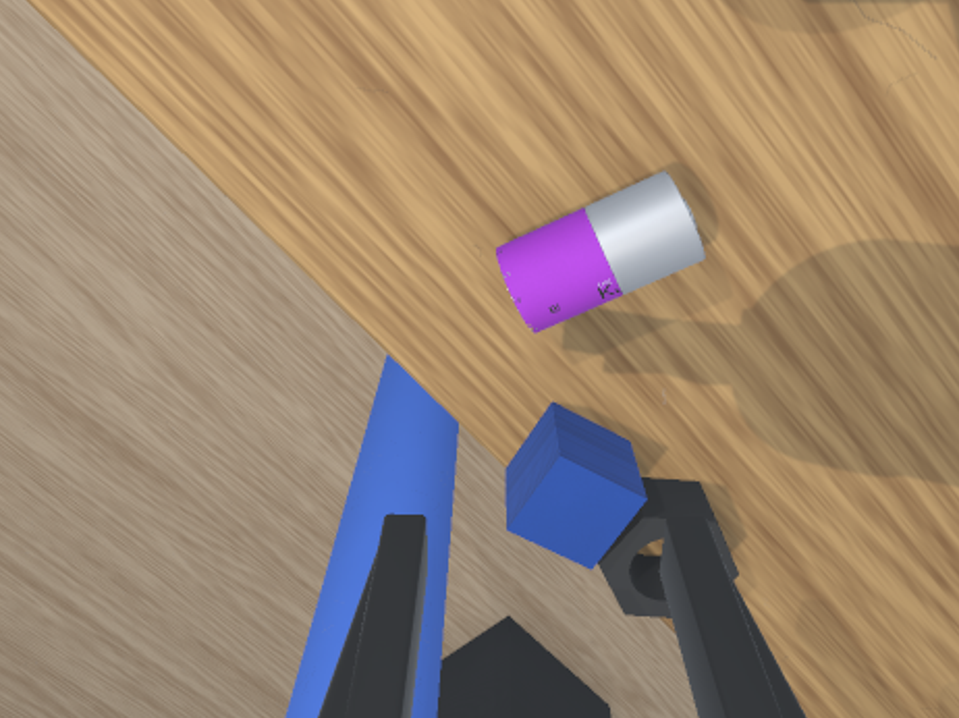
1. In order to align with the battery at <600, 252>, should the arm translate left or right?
For the battery at <600, 252>, it's right.
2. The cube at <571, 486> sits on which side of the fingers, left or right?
I'm going with right.
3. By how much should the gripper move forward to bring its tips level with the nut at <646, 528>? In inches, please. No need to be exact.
The nut at <646, 528> is 3 in ahead.
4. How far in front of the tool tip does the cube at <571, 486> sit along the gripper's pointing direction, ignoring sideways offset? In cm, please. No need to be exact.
Roughly 7 cm ahead of the tips.
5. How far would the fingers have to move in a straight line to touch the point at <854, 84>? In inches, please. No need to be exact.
Estimated at 6 in.
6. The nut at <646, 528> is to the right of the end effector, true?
Yep
